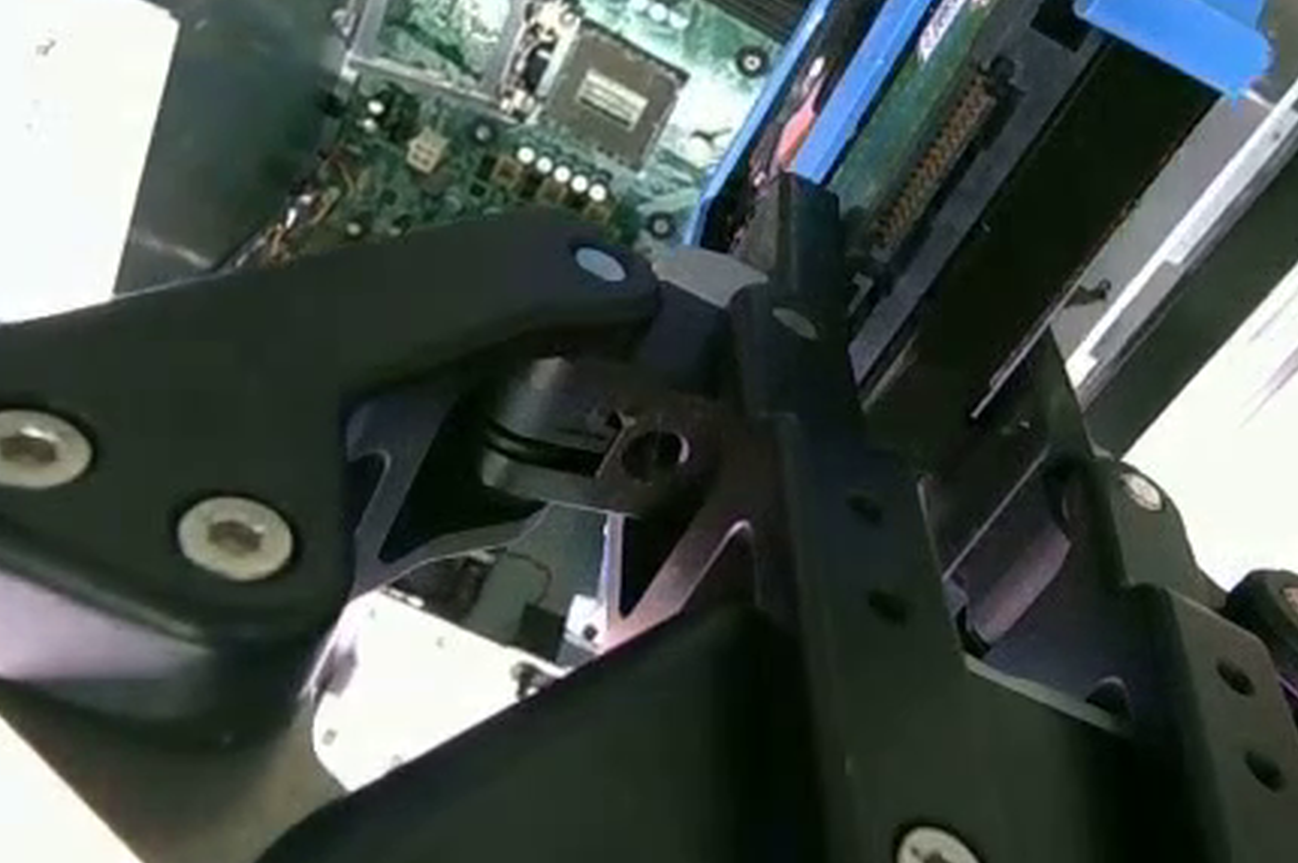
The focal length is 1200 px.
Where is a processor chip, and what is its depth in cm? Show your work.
Location: (611, 95)
Edges: (559, 68), (665, 125)
Apparent size = √((665 − 559)² + (125 − 68)²) = 120 px
True size ≈ 4.3 cm
Depth = focal length × true size ÷ apparent size = 1200 × 4.3 ÷ 120 = 43.0 cm
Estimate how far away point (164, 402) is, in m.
0.074
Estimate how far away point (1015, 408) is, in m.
0.139
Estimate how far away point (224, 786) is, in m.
0.067
